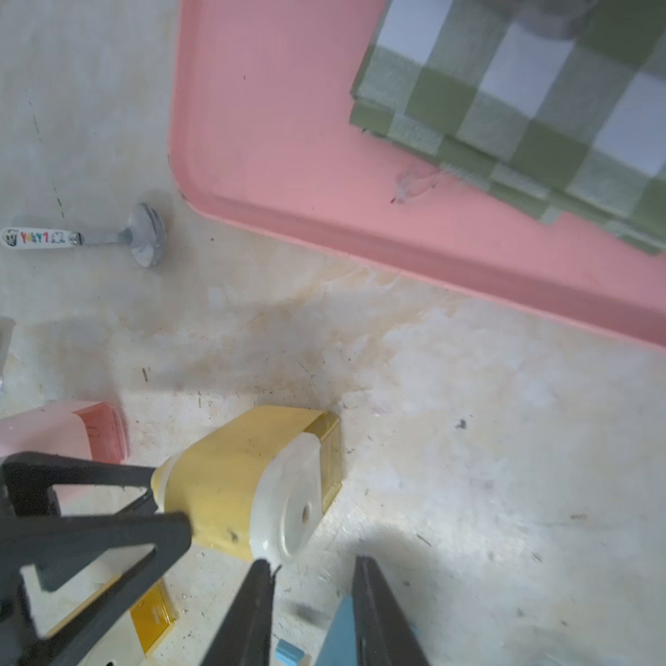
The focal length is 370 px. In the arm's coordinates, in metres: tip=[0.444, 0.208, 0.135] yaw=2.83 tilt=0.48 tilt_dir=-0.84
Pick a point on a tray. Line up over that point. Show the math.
Tray: at (276, 167)
Spot straight below the gripper: (411, 396)
Error right in the picture ≈ -0.079 m
Error up in the picture ≈ 0.113 m
Picture right, in the arm's axes = (cos(yaw), sin(yaw)) = (cos(2.83), sin(2.83)) = (-0.952, 0.307)
Picture up, in the arm's axes = (-sin(yaw), cos(yaw)) = (-0.307, -0.952)
Move = error right × picture right + error up × picture up = -0.079 × (-0.952, 0.307) + 0.113 × (-0.307, -0.952) = (0.041, -0.132) m
Goal = tip + move = (0.444, 0.208) + (0.041, -0.132) = (0.485, 0.076) m
Distance to move = √(0.041² + (-0.132)²) = 0.138 m
Lined up before moving (within 0.02 m)? 0.138 ≥ 0.02, so no
